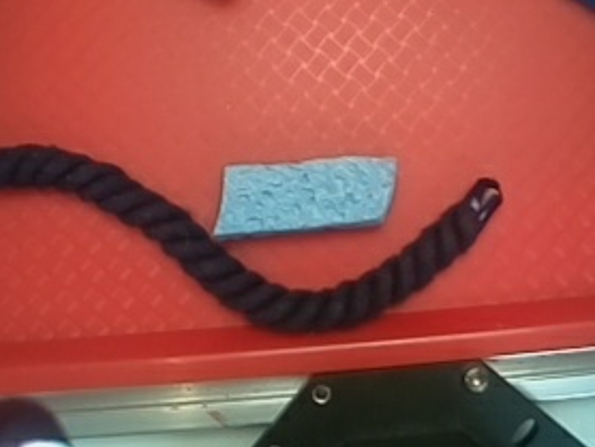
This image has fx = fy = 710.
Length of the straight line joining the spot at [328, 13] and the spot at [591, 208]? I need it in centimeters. 13.5 centimeters
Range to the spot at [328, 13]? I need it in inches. 11.3 inches
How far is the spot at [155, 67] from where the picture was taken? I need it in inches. 11.4 inches
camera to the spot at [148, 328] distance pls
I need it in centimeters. 29.2 centimeters
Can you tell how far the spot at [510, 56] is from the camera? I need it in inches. 11.1 inches
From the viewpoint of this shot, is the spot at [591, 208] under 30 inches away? yes
